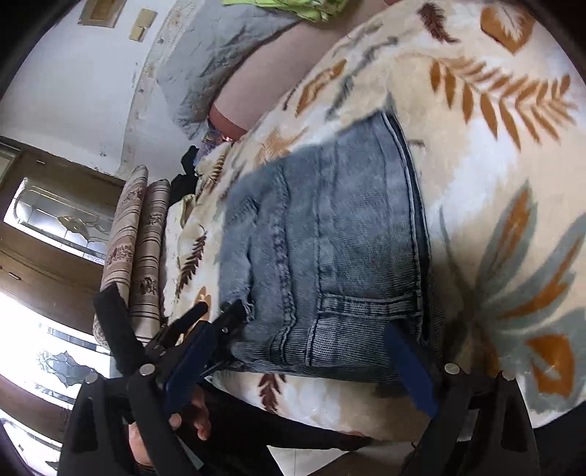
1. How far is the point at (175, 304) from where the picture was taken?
0.562 meters
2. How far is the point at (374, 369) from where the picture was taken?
0.111 meters
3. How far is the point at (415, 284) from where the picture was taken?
0.110 meters
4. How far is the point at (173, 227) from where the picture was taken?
0.725 meters
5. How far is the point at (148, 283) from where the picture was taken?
0.613 meters
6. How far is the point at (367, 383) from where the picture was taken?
0.124 meters
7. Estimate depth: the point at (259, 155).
0.422 meters
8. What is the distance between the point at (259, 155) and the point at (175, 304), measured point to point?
0.455 meters
